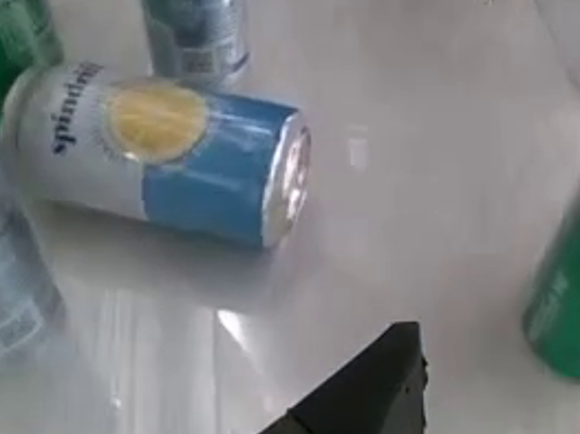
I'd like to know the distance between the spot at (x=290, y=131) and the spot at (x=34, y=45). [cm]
Approximately 13.0 cm.

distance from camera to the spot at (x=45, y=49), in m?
Roughly 0.371 m from the viewpoint.

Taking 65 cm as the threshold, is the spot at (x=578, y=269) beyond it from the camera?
Nope.

